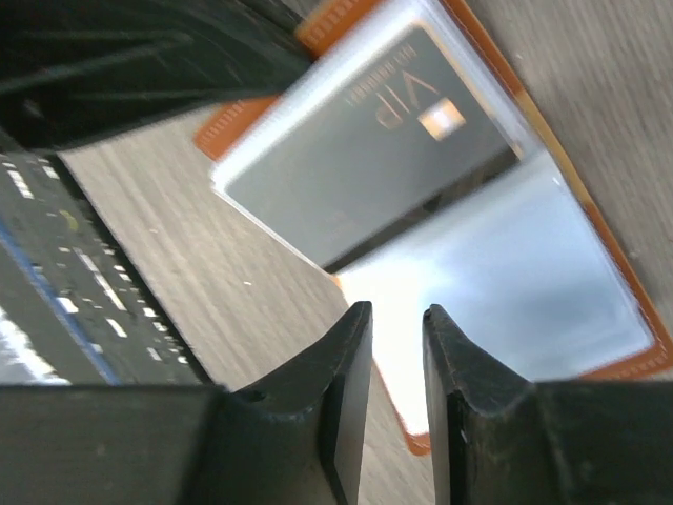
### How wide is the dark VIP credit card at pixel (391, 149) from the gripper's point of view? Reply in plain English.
Something like 4.7cm.

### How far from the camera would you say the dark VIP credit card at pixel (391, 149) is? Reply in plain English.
13.9cm or so.

